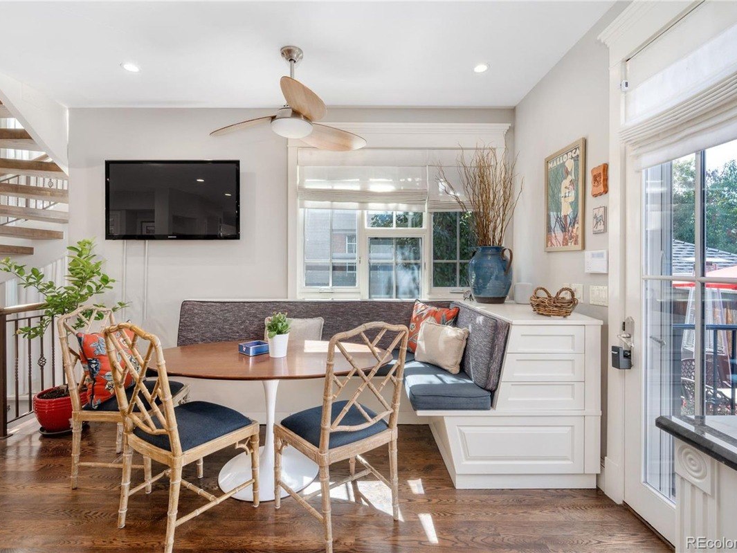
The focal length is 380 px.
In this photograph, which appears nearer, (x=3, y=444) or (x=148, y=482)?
(x=148, y=482)

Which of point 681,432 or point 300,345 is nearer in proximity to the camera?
point 681,432

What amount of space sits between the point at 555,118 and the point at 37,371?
575 centimetres

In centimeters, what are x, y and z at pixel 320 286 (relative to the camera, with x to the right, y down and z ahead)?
(-43, 9, 341)

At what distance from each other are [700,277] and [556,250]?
0.99m

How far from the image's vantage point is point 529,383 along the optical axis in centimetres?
214

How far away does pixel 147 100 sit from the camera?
3063 mm

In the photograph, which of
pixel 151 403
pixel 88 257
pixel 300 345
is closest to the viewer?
pixel 151 403

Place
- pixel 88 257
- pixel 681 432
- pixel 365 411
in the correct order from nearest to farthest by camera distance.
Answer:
pixel 681 432 → pixel 365 411 → pixel 88 257

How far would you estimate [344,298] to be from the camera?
3324 millimetres

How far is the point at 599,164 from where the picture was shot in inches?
85.5

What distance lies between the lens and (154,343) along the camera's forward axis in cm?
142

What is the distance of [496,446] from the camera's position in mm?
2144

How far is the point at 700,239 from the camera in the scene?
163 cm

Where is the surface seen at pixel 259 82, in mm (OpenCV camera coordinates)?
(-814, -1442, 2812)

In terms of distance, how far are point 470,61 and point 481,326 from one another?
5.74ft

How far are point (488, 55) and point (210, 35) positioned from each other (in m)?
1.74

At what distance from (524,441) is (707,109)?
1.72 meters

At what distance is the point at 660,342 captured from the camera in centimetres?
183

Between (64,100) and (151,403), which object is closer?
(151,403)

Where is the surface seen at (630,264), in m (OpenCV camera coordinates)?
(1.31, -0.06, 1.96)

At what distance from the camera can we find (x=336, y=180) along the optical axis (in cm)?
330

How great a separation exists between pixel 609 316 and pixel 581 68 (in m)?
1.48
